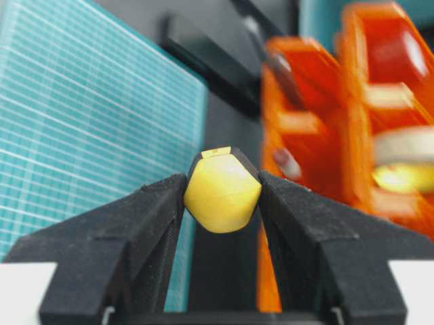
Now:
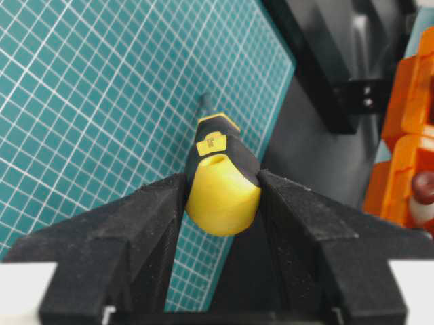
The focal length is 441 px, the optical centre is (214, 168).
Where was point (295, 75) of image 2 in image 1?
[210, 90]
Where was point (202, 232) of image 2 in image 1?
hidden
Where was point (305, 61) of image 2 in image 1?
[213, 78]
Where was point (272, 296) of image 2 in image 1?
[238, 249]
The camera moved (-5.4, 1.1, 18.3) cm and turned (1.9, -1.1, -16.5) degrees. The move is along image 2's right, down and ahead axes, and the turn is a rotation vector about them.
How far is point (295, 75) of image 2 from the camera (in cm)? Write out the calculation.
In image 1: (210, 90)
Lens distortion: small
With the camera's turn undone = (210, 90) rotated by (-1.9, 1.1, 16.5) degrees = (238, 108)
Shift in x = 238 - 295 = -57 px
Pixels from centre = 238 - 214 = 24 px
Depth = (focal length × move right - pixels from centre × move ahead) / shift = (441 × (-5.4) - 24 × 18.3) / (-57) = (-2381.4 - 439.2) / (-57) = -2820.6 / (-57) = 49.5 cm
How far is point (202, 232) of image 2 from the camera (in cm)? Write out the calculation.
In image 1: hidden, so can't triangulate
Estimated depth ≈ 37.5 cm
